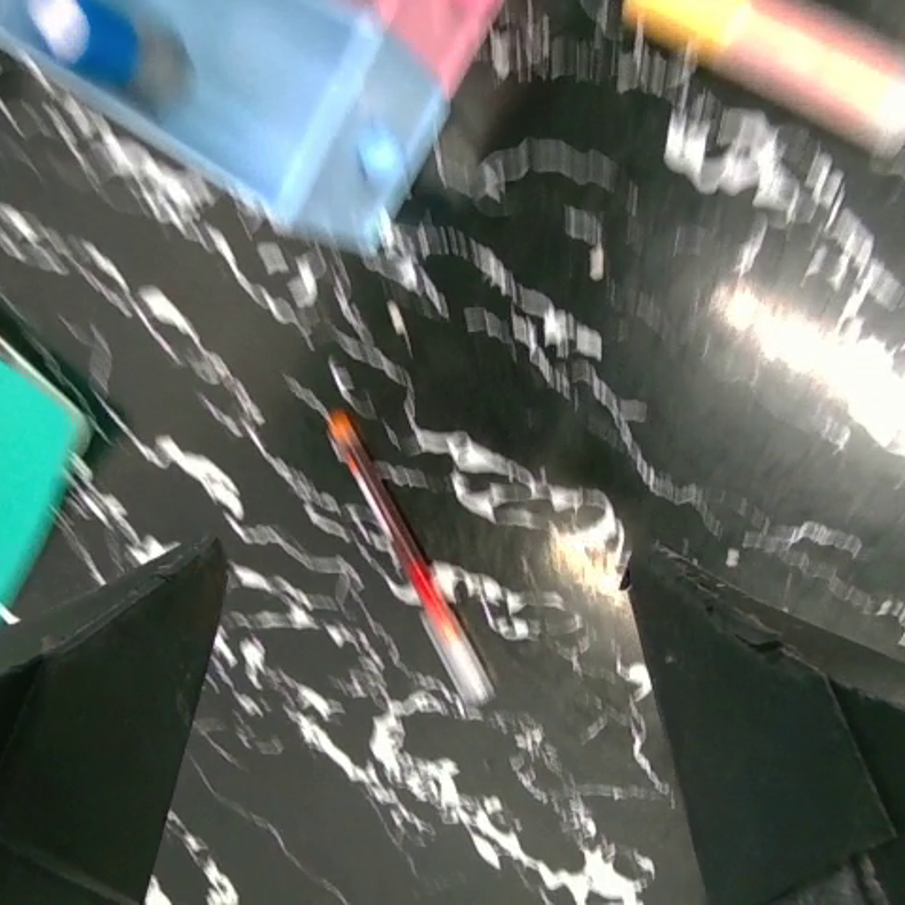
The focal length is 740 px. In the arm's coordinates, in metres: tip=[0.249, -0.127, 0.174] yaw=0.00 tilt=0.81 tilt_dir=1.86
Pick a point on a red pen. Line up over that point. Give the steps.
Red pen: at (444, 623)
Going straight down, the gripper lands at: (547, 465)
Error right in the image: about -0.043 m
Error up in the image: about -0.072 m
Image right, in the arm's axes = (cos(yaw), sin(yaw)) = (cos(0.00), sin(0.00)) = (1.000, 0.000)
Image up, in the arm's axes = (-sin(yaw), cos(yaw)) = (0.000, 1.000)
Move = error right * image right + error up * image up = -0.043 * (1.000, 0.000) + (-0.072) * (0.000, 1.000) = (-0.043, -0.072) m
New position = tip + move = (0.249, -0.127) + (-0.043, -0.072) = (0.206, -0.199) m
Distance to move = sqrt((-0.043)^2 + (-0.072)^2) = 0.084 m
Lined up before moving (within 0.02 m)? 0.084 >= 0.02, so no
